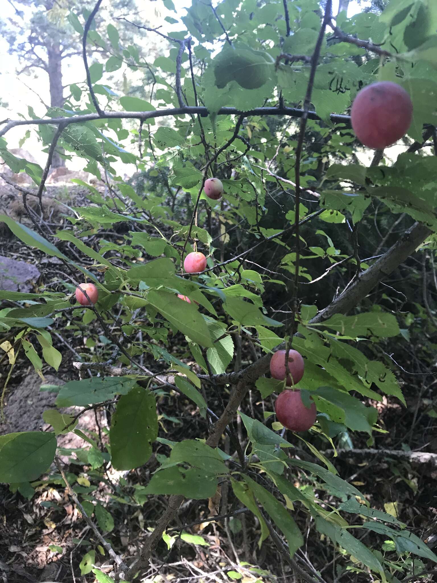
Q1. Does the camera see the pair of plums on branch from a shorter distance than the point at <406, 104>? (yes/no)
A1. no

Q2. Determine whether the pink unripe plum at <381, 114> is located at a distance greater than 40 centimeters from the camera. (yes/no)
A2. no

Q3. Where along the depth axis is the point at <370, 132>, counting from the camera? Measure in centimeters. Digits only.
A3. 17.4

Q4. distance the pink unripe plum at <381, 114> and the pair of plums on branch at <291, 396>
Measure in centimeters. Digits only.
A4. 14.2

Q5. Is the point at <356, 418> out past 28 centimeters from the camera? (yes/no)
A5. no

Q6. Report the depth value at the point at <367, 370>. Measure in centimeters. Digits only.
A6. 19.0

